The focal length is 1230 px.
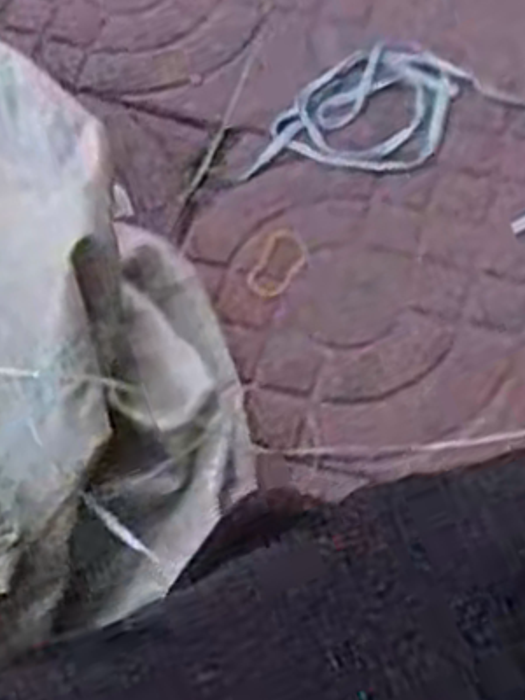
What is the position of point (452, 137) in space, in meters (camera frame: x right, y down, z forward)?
(0.142, -0.160, 0.923)

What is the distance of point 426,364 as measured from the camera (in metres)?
0.827

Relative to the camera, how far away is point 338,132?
0.926 metres

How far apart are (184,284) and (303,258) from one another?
10.5 centimetres

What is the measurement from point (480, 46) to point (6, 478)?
0.525 m

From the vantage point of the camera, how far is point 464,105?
935 millimetres

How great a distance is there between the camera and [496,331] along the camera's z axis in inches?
32.84

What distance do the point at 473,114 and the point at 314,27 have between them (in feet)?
0.502

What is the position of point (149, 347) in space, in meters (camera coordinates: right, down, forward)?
(-0.070, -0.002, 0.759)

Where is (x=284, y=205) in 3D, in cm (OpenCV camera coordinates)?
(1.6, -10.6, 89.6)

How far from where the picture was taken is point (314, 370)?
82.4cm

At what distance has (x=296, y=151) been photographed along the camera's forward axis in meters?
0.914

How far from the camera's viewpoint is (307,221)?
889 mm

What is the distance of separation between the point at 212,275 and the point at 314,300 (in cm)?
7.4

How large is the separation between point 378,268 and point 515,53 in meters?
0.226

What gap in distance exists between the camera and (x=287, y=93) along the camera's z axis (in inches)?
37.02

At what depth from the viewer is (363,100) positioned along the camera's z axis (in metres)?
0.939

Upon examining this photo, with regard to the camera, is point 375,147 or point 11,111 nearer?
point 11,111

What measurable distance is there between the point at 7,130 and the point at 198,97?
0.217 m

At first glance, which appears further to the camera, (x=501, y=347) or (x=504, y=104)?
(x=504, y=104)
